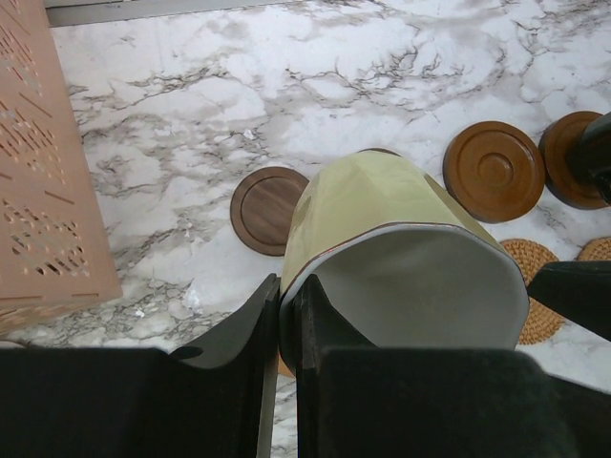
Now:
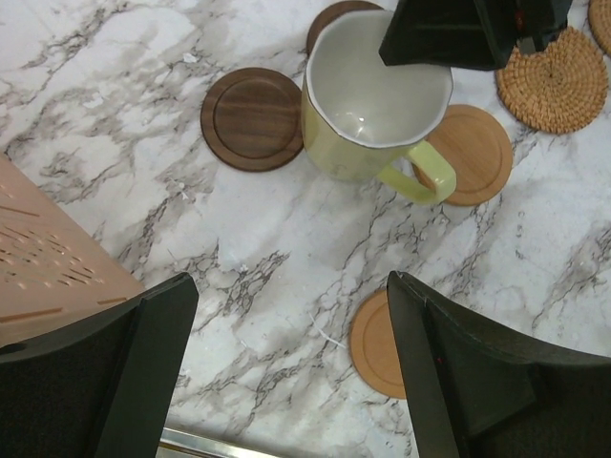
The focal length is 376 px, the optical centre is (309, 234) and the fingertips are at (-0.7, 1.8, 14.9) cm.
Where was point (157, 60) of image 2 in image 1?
[224, 124]
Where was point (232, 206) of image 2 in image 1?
[217, 260]
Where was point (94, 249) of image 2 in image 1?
[100, 240]
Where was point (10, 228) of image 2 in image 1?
[45, 214]
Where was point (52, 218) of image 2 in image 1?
[82, 207]
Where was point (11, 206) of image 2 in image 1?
[57, 193]
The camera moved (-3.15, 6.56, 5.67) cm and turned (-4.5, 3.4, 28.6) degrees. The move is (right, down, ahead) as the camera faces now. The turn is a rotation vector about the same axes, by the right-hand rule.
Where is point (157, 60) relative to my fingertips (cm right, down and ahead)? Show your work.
Match in image 1: (224, 124)
Lens distortion: small
With the camera's turn undone = (224, 124) rotated by (4.5, -3.4, -28.6) degrees = (147, 153)
Disparity in y = 153 - 60 = 93 px
Pixels from centre = 153 - 234 = -81 px
Depth = (focal length * move down - pixels from centre * move ahead) / disparity = (376 * 6.56 - (-81) * 5.67) / 93 = (2466.56 - (-459.27)) / 93 = 2925.83 / 93 = 31.5 cm
Right of the camera ~ -12.9 cm
Down from the camera ~ -14.7 cm
Offset = (right, down, depth) - fingertips = (-12.9, -14.7, 31.5) - (-0.7, 1.8, 14.9) = (-12.2, -16.5, 16.6) cm
If I closed now, would that point be between the fingertips? no
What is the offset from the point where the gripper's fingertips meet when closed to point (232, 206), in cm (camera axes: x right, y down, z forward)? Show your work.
Match in image 1: (217, 260)
Lens distortion: small
With the camera's turn undone = (217, 260) rotated by (4.5, -3.4, -28.6) degrees = (211, 278)
Disparity in y = 278 - 206 = 72 px
Pixels from centre = 278 - 234 = 44 px
Depth = (focal length * move down - pixels from centre * move ahead) / disparity = (376 * 6.56 - 44 * 5.67) / 72 = (2466.56 - 249.48) / 72 = 2217.08 / 72 = 30.8 cm
Right of the camera = (x - centre x) * depth / focal length = (232 - 309) * 30.8 / 376 = -6.3 cm
Down from the camera = (y - centre y) * depth / focal length = (206 - 234) * 30.8 / 376 = -2.3 cm
Offset = (right, down, depth) - fingertips = (-6.3, -2.3, 30.8) - (-0.7, 1.8, 14.9) = (-5.6, -4.1, 15.9) cm
If I closed now, would that point be between the fingertips? no
